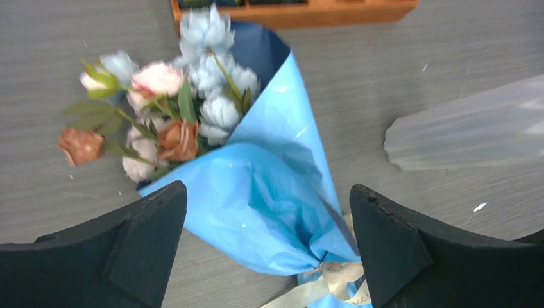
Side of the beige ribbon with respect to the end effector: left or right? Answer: right
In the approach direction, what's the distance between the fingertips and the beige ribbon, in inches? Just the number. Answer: 0.3
